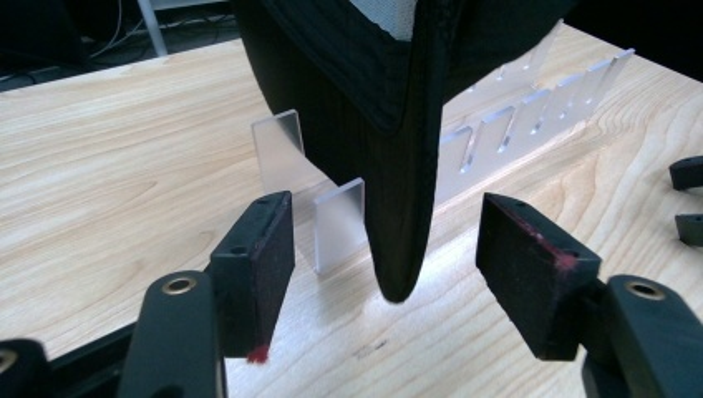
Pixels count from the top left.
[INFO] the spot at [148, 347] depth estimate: 2.1 in
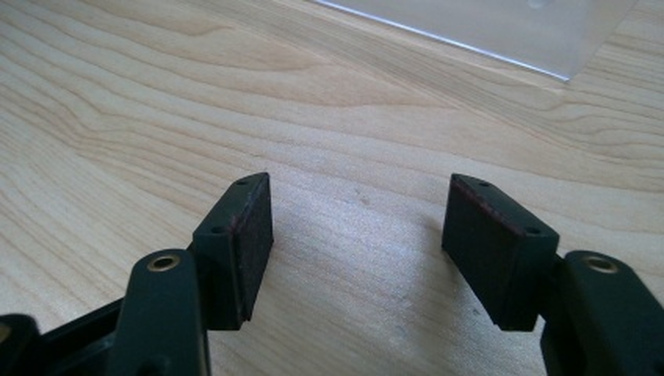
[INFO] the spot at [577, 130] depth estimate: 5.2 in
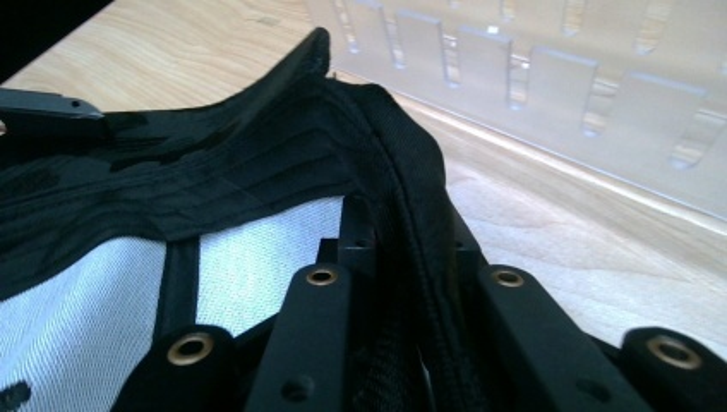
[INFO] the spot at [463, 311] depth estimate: 3.0 in
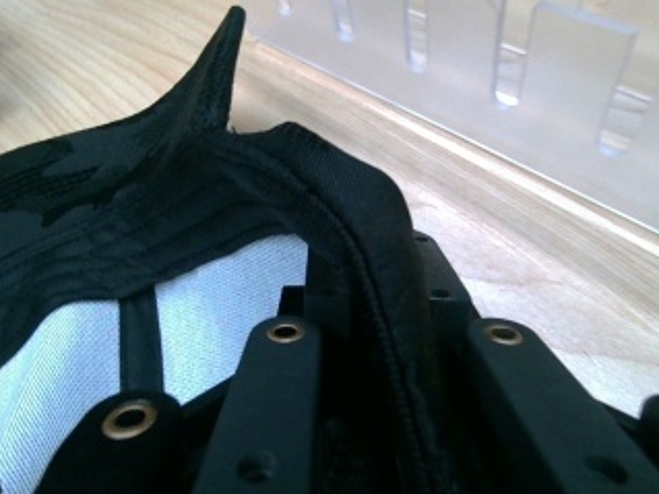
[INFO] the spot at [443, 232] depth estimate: 6.7 in
